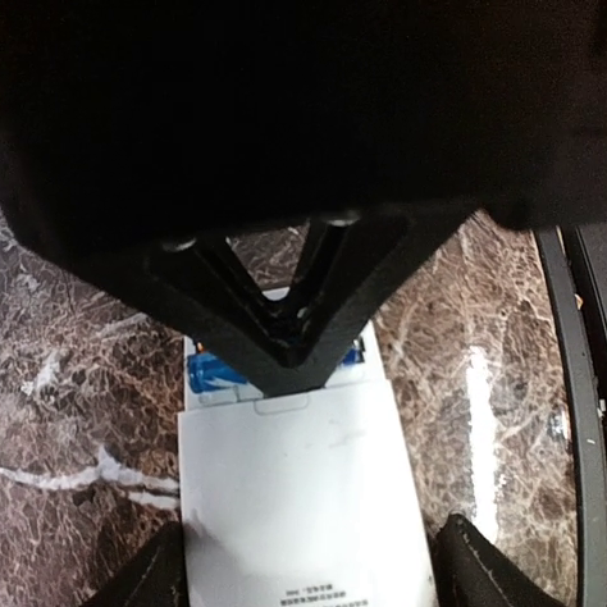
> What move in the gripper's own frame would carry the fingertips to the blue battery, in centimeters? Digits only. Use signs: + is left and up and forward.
[2.7, 2.8, 2.9]
